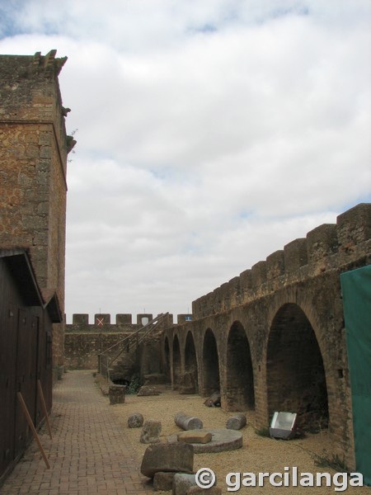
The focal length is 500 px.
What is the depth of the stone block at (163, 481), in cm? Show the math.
Edge pixels: (152, 481), (173, 481)
Real size: about 23.6 cm
Size in the image = 173 - 152 = 21 px
Distance from the camera = focal length * real size / size in the image = 500 * 23.6 / 21 = 561.9 cm
